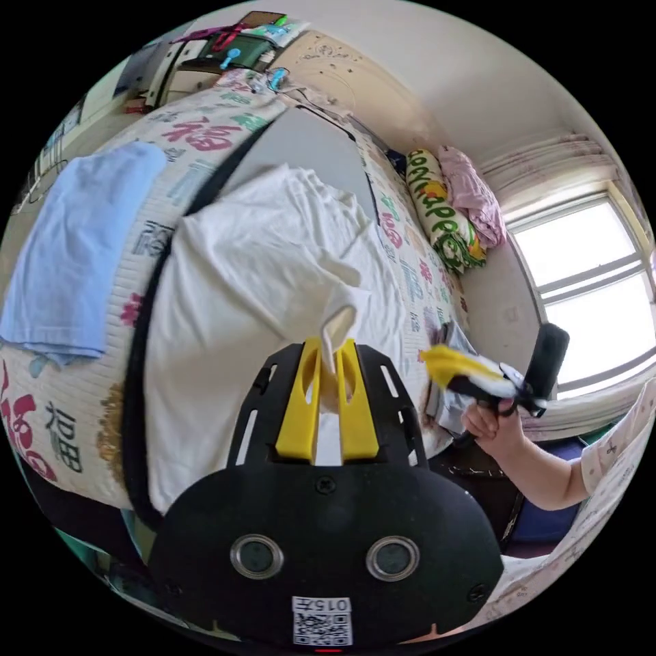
Question: Depth reading at the surface at (x=351, y=210), in cm? Format: JSON
Answer: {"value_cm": 55.9}

Question: Estimate how far from the lens the surface at (x=202, y=349) is. (in cm) Format: JSON
Answer: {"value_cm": 24.8}

Question: Check which of the surface at (x=265, y=281) and the surface at (x=322, y=213) is farther from the camera. Format: JSON
Answer: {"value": "surface at (x=322, y=213)"}

